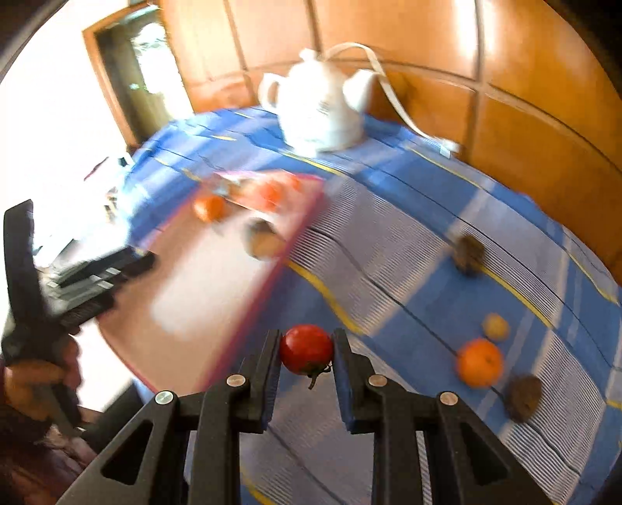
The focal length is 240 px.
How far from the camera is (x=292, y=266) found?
0.24m

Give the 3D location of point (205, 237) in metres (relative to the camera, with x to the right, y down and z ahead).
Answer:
(-0.135, -0.045, 0.299)

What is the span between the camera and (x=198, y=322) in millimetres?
222

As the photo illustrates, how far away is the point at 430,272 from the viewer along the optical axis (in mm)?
224

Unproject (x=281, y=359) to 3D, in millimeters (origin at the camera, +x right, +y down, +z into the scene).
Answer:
(-12, 42, 107)

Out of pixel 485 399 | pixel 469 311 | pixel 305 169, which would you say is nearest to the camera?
pixel 485 399

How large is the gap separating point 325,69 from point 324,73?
1.2 centimetres

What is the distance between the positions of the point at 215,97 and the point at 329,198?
1.07 metres

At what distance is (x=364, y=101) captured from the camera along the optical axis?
32.0cm

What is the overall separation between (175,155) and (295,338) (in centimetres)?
71.4

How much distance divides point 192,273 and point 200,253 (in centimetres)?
3.2

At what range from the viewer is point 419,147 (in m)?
0.37

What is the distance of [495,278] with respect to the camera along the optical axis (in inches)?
8.06

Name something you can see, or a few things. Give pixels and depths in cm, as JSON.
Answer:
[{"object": "red tomato", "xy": [306, 348], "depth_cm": 10.2}, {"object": "small yellowish fruit", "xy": [496, 327], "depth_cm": 16.3}]

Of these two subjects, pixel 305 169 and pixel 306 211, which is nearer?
pixel 306 211

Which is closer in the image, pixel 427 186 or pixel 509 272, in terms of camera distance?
pixel 509 272

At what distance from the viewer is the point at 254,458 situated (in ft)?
0.46

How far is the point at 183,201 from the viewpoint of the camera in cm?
36.9
